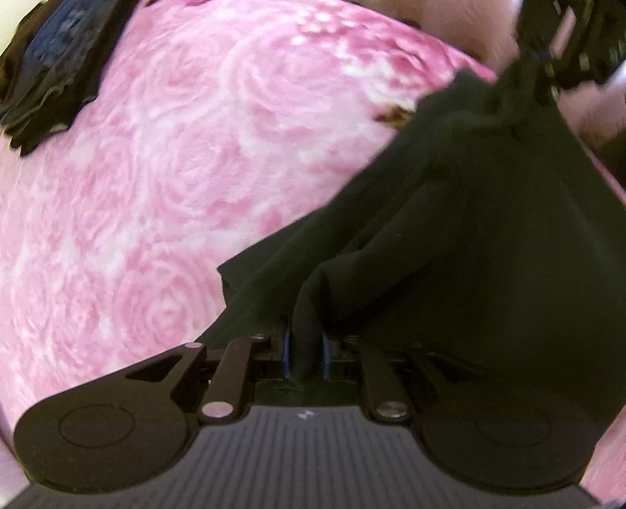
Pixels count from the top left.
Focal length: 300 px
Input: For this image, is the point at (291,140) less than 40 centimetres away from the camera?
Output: Yes.
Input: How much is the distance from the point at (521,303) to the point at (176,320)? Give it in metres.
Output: 0.227 metres.
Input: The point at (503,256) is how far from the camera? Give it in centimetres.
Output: 12.7 centimetres.
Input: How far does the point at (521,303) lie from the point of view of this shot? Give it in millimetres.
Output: 119 millimetres.
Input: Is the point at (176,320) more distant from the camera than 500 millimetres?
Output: No.
